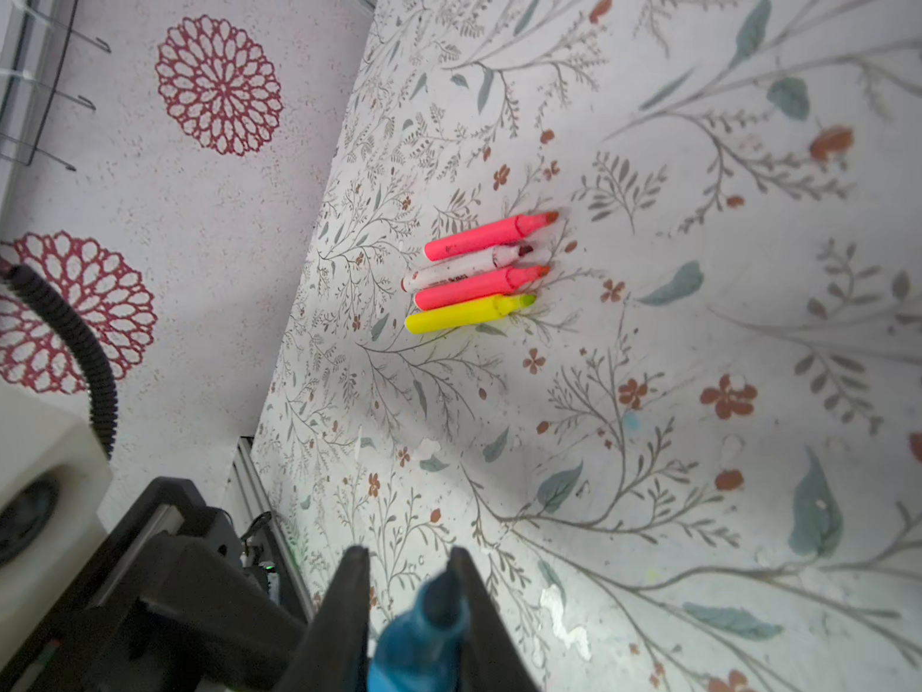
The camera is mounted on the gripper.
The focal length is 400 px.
Question: how far to the pink pen located at <487, 236> from the fingertips
Answer: 8.5 inches

Question: If I'm the end effector, what's the offset to the white pen located at <464, 266> from my fingertips?
Answer: right: 1.7 inches / up: 0.3 inches / forward: 8.2 inches

Question: Does the yellow pen located at <469, 313> lie left or right of the jaws?
Answer: right

Question: what's the forward distance to the yellow pen located at <469, 313> from the fingertips along the approach axis
Answer: 7.3 inches

